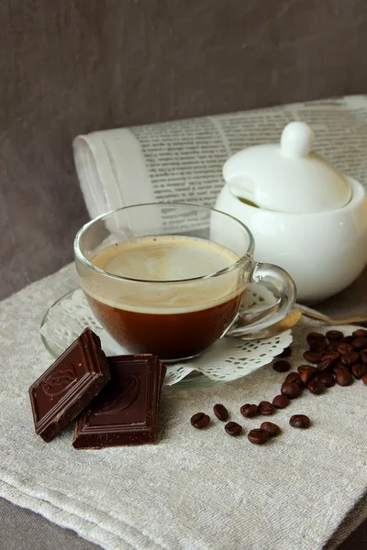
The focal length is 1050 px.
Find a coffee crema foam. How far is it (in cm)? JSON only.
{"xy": [166, 269], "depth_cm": 55.6}
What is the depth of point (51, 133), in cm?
74.4
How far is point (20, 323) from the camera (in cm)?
58.8
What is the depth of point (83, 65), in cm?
74.1
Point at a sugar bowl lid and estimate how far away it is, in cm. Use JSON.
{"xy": [287, 175], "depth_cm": 59.5}
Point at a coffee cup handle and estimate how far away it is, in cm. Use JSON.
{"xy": [268, 312], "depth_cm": 57.3}
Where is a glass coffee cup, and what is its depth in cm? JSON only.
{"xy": [173, 278], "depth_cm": 54.9}
